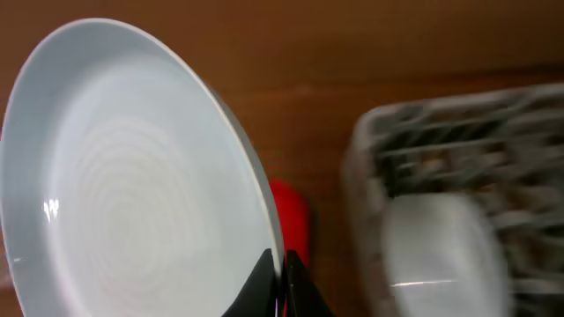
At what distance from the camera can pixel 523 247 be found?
28.0cm

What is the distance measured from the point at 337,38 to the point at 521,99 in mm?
185

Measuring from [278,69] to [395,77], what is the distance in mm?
153

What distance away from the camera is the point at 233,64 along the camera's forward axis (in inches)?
13.88

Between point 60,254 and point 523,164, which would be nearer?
point 60,254

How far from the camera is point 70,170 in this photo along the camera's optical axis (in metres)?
0.141

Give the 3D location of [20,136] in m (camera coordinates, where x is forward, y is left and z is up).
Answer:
(0.136, 0.124, 0.010)

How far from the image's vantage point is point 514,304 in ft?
0.873

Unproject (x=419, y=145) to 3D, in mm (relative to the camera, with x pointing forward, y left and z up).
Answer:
(303, -150, 13)

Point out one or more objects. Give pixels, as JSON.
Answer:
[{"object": "plate", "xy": [132, 176]}, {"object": "bowl", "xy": [441, 255]}]

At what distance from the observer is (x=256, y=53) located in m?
0.338

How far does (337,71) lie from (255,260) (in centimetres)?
31.1

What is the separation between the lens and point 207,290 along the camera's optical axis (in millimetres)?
112

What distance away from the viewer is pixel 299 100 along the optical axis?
38.5 cm

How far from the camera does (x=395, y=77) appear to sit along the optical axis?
0.368 m

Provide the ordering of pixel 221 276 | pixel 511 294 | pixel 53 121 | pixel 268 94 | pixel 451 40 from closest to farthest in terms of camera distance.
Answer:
pixel 221 276
pixel 53 121
pixel 511 294
pixel 451 40
pixel 268 94

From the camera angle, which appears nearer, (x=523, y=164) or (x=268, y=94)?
(x=523, y=164)

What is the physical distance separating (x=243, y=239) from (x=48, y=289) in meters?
0.127
